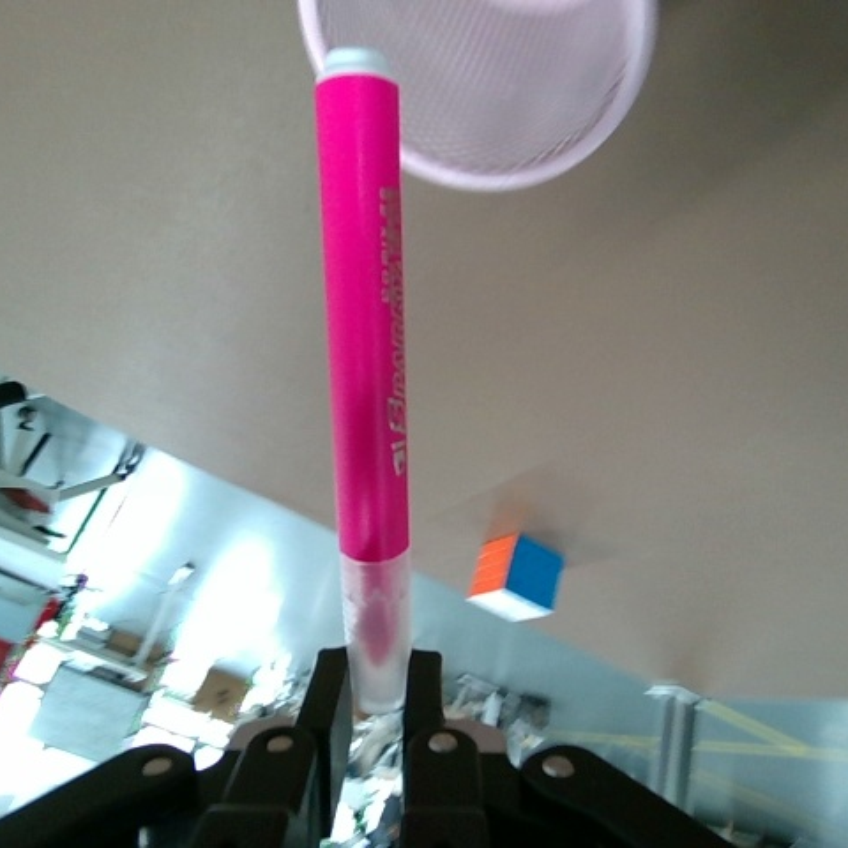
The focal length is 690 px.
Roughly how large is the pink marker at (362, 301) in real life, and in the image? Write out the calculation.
Physical span ≈ 12.1 cm
Opposite edges: (355, 48), (374, 710)
Span in the image = sqrt((374 - 355)^2 + (710 - 48)^2) = 662 px
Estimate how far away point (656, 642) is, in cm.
81.1
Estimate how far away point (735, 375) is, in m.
0.38
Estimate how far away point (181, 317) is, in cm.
49.5
